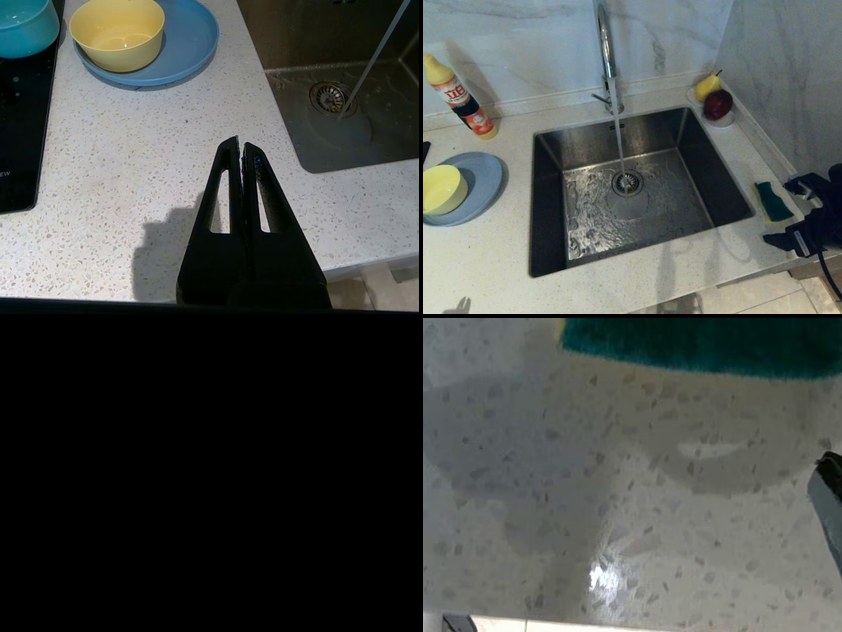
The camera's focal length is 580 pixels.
Let me know whether point (690, 326) is farther from the camera than 10 cm. (Y/N)
Answer:
Y
depth of point (480, 563)
Use centimetres.
Answer:
about 15.2 cm
How far does the camera sit from point (463, 426) (centimetres)?
Answer:
about 13.9 cm
